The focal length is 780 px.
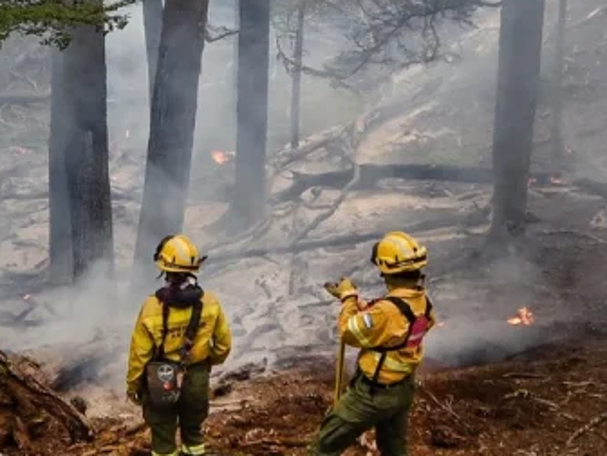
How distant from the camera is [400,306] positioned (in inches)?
189

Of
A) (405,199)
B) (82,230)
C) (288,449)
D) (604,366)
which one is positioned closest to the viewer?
(288,449)

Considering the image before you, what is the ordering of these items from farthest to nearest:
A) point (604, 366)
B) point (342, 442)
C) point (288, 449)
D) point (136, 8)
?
1. point (136, 8)
2. point (604, 366)
3. point (288, 449)
4. point (342, 442)

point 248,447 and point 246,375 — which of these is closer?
point 248,447

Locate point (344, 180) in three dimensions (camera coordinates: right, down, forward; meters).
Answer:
(1.11, -1.31, 21.13)

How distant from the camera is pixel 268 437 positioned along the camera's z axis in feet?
22.7

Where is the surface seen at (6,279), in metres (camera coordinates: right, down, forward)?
(-6.28, 1.07, 16.88)

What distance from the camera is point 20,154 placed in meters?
26.4

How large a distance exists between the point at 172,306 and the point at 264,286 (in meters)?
9.25

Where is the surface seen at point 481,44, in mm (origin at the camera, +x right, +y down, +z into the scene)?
(7188, -7403, 30740)

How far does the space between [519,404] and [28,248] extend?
47.1 ft

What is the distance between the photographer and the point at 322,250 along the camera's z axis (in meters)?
16.9

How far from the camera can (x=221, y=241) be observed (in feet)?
60.6

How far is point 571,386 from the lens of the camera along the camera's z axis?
8188 mm

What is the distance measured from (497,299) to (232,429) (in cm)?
762

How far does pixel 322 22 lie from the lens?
2962cm

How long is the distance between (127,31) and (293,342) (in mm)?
23404

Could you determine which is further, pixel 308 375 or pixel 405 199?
pixel 405 199

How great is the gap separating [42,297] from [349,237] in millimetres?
6460

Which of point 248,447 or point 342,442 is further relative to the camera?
point 248,447

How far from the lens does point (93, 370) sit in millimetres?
9894

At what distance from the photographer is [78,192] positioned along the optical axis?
13.1 metres

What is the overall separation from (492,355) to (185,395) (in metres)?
5.64
